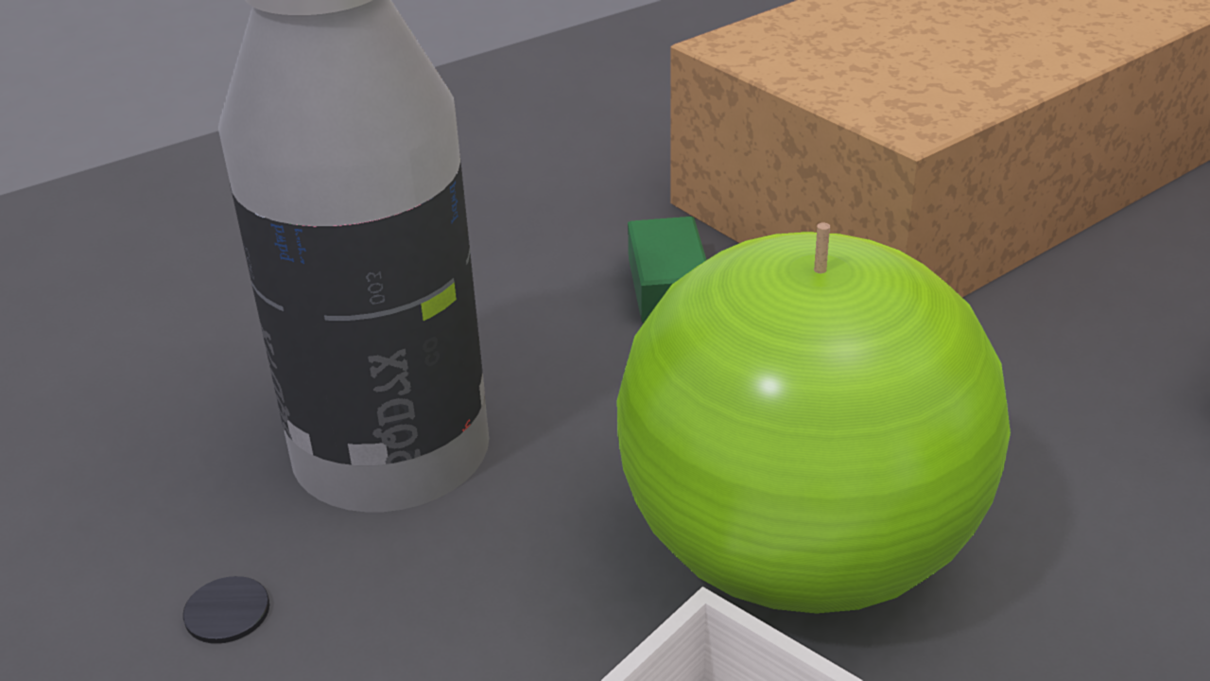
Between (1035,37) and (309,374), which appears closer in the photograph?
(309,374)

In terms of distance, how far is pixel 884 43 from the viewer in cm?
40.6

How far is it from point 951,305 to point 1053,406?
0.098m

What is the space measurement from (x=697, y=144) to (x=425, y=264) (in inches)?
5.85

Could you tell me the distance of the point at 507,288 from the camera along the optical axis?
0.405 metres

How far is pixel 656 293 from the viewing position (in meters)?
0.381

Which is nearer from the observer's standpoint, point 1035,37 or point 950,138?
point 950,138

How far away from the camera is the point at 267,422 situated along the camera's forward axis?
1.169 feet

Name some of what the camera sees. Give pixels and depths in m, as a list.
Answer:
- block (661, 256): 0.390 m

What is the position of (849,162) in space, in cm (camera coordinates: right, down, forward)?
(6.7, -4.9, 36.7)

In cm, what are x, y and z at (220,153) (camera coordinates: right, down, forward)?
(-13.8, -6.7, 48.2)

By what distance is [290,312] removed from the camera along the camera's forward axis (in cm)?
29.6

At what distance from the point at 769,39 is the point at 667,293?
153 mm

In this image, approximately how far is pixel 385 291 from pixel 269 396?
0.090 meters

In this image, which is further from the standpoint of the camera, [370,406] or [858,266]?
[370,406]

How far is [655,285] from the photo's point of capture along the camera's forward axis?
380 millimetres

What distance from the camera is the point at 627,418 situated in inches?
10.95

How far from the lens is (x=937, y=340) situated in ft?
0.852
